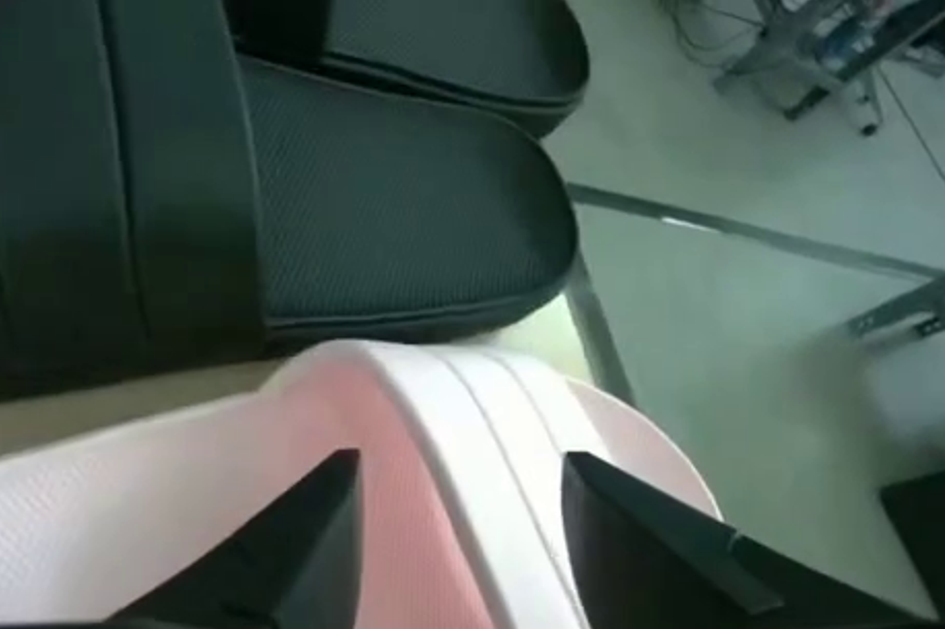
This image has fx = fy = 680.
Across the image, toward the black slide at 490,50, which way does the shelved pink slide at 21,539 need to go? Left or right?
Right
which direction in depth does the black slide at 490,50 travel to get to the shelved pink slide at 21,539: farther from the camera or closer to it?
Closer
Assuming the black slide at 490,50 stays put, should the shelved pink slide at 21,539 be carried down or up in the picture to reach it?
Up
